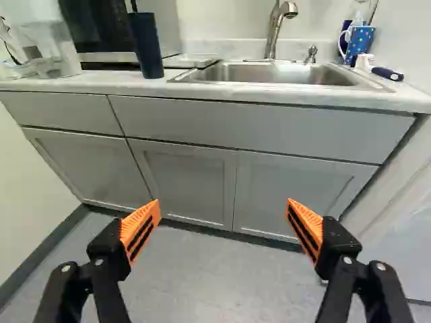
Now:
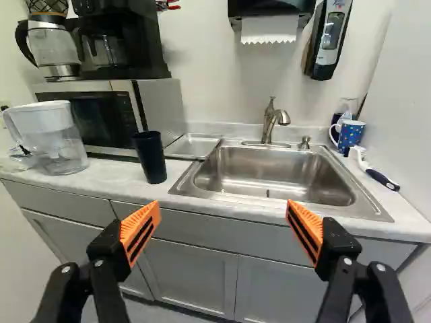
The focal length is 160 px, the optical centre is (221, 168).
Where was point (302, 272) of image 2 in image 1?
[301, 165]
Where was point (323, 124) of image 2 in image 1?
[331, 37]
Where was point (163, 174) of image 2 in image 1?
[161, 70]
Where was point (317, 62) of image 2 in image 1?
out of view
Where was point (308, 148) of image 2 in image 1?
[314, 62]
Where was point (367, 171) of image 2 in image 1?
[373, 70]
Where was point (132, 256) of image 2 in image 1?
on the gripper
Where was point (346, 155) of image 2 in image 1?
[353, 65]
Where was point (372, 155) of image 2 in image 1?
[380, 58]
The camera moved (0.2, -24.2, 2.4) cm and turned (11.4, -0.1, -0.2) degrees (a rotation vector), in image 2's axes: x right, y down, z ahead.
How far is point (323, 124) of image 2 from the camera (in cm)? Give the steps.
Same point in image 1: (331, 37)
Lens distortion: too large to triangulate
Depth by eye ≈ 85.9 cm
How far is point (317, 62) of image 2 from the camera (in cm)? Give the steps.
Same point in image 1: out of view, so can't triangulate
Depth by eye ≈ 66.5 cm
